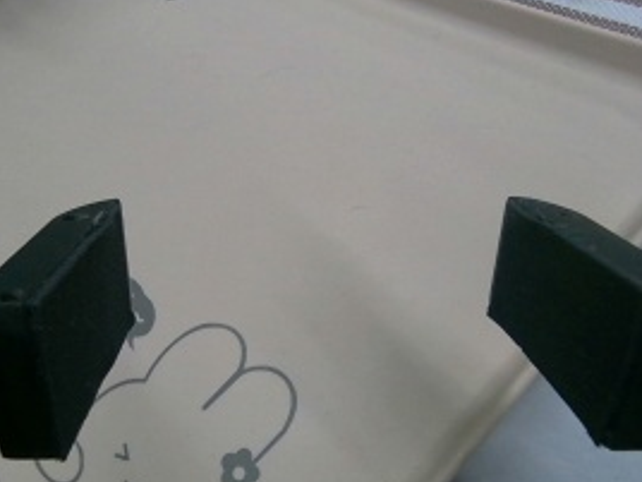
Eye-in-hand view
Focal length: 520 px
**Question:** From the camera's point of view, which is nearer: point (92, 80) or point (408, 212)?
a. point (92, 80) b. point (408, 212)
**Answer:** b

**Question:** what's the real distance point (17, 348) to point (408, 212)
a. 108.6 centimetres b. 53.6 centimetres c. 13.1 centimetres d. 26.5 centimetres
**Answer:** c

**Question:** Guess how far point (614, 264) is from the lens.
a. 7.9 centimetres b. 14.9 centimetres
**Answer:** a

